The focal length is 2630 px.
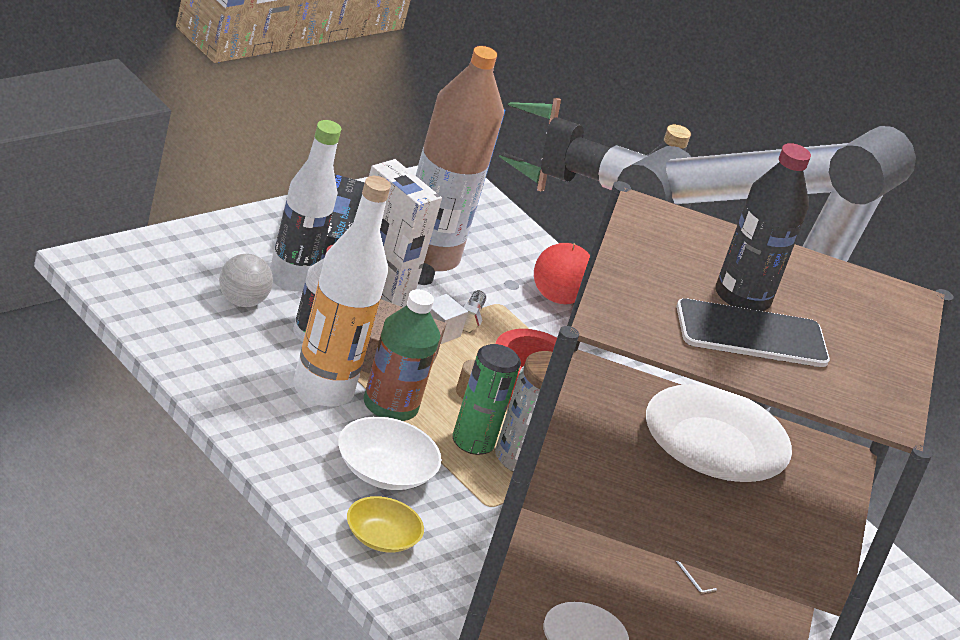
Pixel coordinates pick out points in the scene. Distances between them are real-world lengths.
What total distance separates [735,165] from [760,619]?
0.534m

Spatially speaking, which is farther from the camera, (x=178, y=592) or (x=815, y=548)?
(x=178, y=592)

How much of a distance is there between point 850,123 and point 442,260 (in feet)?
8.214

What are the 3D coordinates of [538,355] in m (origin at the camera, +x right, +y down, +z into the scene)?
(0.069, 0.042, 3.097)

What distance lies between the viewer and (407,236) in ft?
10.695

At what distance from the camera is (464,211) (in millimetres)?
3404

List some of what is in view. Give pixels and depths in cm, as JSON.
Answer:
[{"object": "bottle", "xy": [345, 305], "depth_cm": 307.4}]

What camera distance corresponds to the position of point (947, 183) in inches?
222.62

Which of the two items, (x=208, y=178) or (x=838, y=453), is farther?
(x=208, y=178)

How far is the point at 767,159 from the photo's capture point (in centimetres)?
308.2

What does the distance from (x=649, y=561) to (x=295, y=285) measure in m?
0.604

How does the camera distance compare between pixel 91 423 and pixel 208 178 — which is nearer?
pixel 91 423

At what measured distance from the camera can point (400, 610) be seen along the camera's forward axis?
9.504 feet

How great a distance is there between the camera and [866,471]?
9.587 feet

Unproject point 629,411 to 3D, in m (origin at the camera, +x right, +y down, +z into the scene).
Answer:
(0.165, 0.101, 2.904)

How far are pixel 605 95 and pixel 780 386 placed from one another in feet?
9.945

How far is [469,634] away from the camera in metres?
2.824

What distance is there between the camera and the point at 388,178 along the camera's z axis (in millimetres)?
3260
